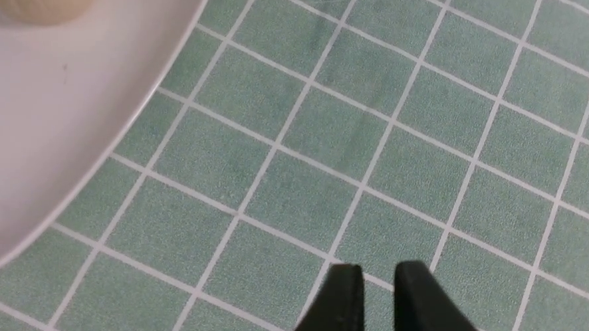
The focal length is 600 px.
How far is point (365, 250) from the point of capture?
29.9 centimetres

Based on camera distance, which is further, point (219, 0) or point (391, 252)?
point (219, 0)

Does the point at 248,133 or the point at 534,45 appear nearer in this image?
the point at 248,133

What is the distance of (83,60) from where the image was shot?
309 millimetres

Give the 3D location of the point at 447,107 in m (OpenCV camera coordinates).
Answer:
(0.084, -0.032, 0.325)

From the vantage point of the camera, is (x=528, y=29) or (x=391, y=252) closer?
(x=391, y=252)

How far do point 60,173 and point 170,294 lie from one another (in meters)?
0.075

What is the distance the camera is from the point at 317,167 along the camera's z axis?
310 millimetres

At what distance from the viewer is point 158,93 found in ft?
1.035

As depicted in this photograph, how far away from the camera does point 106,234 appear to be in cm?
29.4

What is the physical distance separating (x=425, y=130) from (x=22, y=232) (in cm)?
19.9

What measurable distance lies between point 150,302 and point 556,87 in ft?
0.804

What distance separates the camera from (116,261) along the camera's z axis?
29.0 cm

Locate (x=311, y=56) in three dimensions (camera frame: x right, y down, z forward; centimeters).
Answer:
(0.9, -5.9, 32.8)

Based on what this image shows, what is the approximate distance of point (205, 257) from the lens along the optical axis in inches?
11.54

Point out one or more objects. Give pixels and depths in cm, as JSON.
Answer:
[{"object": "plate", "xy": [14, 134], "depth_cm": 29.4}]

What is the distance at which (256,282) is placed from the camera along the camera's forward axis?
291 mm

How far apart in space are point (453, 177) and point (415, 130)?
3.2 cm
